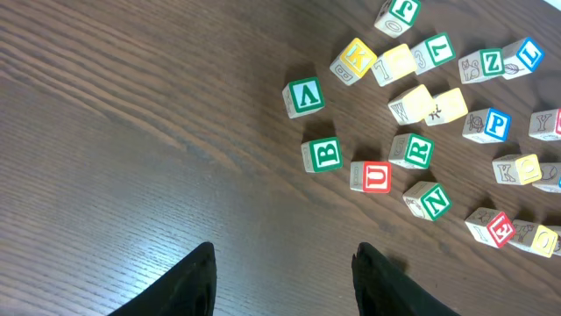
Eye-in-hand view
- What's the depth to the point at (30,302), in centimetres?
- 24.9 centimetres
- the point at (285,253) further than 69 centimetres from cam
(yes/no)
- No
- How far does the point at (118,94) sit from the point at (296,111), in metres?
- 0.168 metres
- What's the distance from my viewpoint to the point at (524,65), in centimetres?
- 31.8 centimetres
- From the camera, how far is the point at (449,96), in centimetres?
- 29.8 centimetres
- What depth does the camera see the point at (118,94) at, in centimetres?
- 26.6 centimetres
